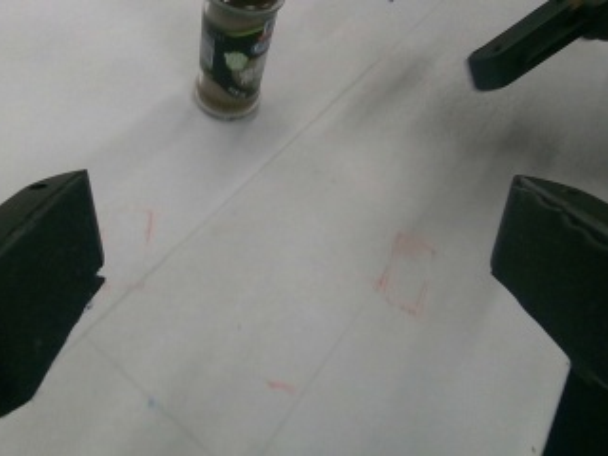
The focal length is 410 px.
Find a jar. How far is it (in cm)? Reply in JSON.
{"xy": [236, 19], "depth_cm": 19.1}
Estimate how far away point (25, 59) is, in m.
0.245
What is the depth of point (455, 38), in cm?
34.5
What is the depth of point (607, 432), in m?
0.205
